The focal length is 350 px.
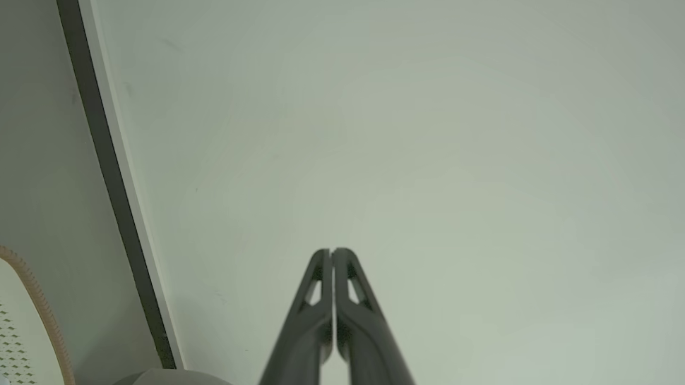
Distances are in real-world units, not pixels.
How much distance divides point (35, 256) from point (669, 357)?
59.07 inches

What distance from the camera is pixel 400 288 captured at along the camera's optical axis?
826 mm

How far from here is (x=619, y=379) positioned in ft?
3.044

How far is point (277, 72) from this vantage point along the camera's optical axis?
0.647 meters

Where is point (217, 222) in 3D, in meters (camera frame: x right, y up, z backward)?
(-0.282, -0.067, -0.758)

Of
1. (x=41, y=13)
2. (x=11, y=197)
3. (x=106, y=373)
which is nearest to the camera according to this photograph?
(x=11, y=197)

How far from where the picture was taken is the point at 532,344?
88.6cm

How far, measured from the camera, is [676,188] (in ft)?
2.358

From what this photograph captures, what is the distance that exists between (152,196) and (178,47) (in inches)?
12.31

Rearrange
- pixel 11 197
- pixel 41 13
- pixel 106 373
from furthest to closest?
pixel 106 373, pixel 41 13, pixel 11 197

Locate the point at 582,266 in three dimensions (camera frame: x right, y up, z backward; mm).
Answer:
(557, -173, -797)

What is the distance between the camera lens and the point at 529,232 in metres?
0.769

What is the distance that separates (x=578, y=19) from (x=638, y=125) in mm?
241

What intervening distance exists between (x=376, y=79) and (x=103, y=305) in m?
0.734

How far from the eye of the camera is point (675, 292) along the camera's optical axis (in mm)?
810

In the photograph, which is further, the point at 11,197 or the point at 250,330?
the point at 250,330

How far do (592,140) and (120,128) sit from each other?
0.925 metres

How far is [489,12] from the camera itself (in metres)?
0.618

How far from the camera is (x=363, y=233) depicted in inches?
30.35

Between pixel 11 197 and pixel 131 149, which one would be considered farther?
pixel 131 149

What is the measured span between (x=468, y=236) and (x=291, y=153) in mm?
429

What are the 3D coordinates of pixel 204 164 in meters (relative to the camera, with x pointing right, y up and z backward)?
(-0.286, 0.058, -0.708)

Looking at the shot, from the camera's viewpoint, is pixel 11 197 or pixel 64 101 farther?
pixel 64 101
